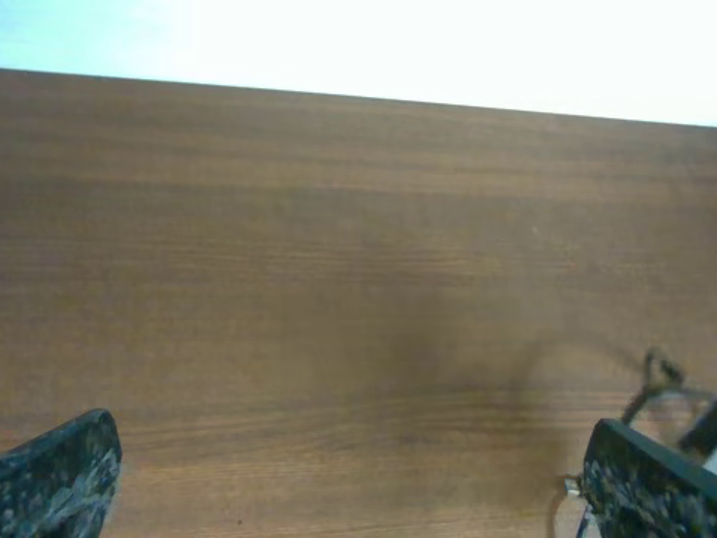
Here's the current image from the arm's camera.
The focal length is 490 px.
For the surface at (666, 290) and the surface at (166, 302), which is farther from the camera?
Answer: The surface at (666, 290).
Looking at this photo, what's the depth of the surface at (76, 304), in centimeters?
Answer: ~43.7 cm.
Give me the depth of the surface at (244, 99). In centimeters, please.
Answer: ~58.8 cm.
